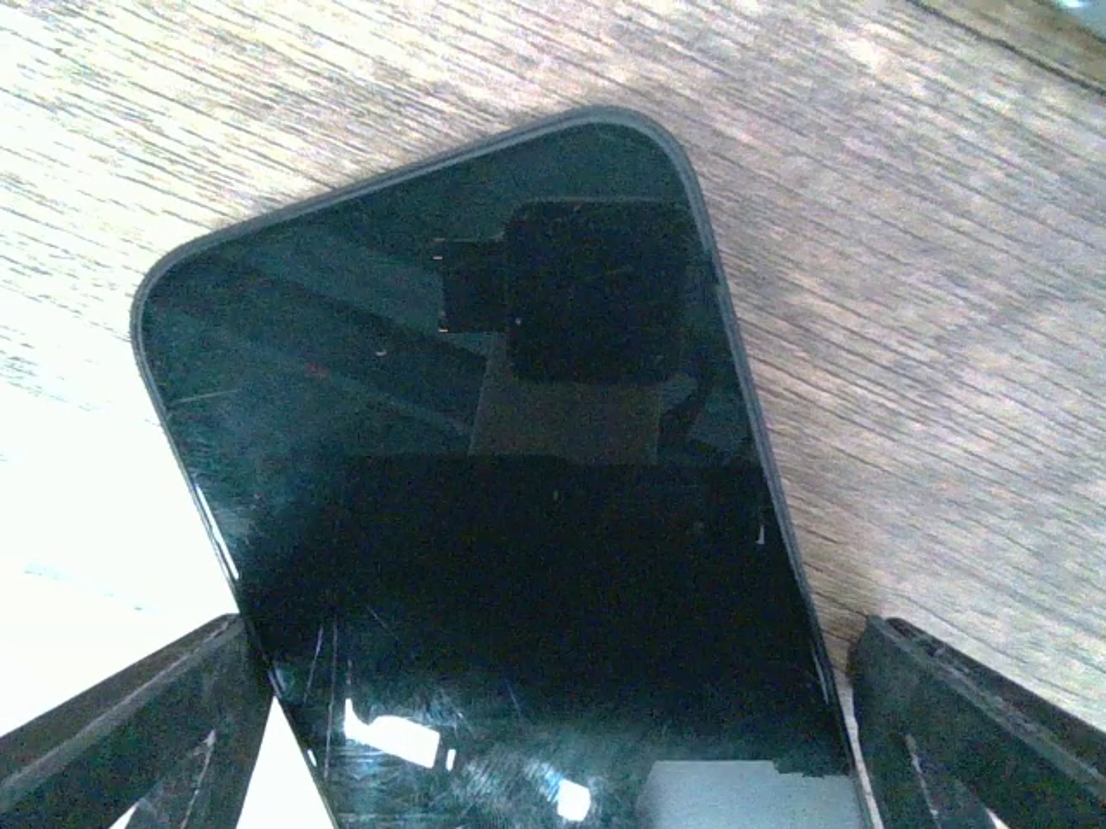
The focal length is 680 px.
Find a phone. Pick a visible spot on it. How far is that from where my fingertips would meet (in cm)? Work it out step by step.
Where the fingertips would meet: at (560, 657), depth ≈ 9.5 cm
Phone: at (451, 384), depth ≈ 8.7 cm
Forward = object depth − fingertip depth = 8.7 − 9.5 = -0.8 cm
Right of the fingertips ≈ -1.4 cm
Down from the fingertips ≈ -3.8 cm
Total distance = √(forward² + right² + down²) = √((-0.8)² + (-1.4)² + (-3.8)²) = 4.1 cm
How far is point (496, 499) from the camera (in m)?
0.090
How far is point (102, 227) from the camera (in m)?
0.086
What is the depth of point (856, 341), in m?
0.088
